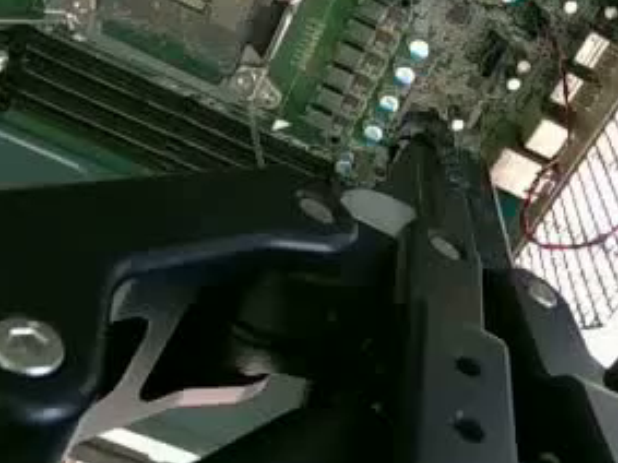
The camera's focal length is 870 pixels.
The z-distance from the camera to point (62, 232) is 9.3 cm.
The segment joining point (62, 232) and point (485, 151) has a length of 29.1 cm.
The distance between the lens and point (182, 66) is 36.1 cm.
The camera sees point (485, 151) at a depth of 36.3 cm.
The Euclidean distance from point (191, 123) to point (243, 103) measures 2.6 cm.
Between point (243, 103) and point (396, 341), the more distant from the lens is point (243, 103).
